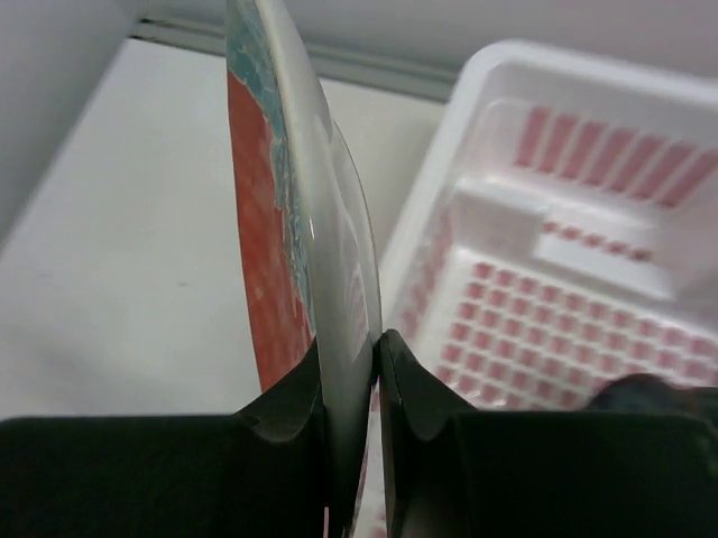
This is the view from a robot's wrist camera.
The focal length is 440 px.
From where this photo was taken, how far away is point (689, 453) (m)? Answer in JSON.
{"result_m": 0.032}

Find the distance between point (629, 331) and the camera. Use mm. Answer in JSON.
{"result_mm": 364}

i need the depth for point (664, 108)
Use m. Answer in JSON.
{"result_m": 0.284}

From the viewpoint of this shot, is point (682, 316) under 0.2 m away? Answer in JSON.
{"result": false}

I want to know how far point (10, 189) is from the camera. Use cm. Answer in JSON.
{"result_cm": 57.6}

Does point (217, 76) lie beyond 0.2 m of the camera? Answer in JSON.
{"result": true}

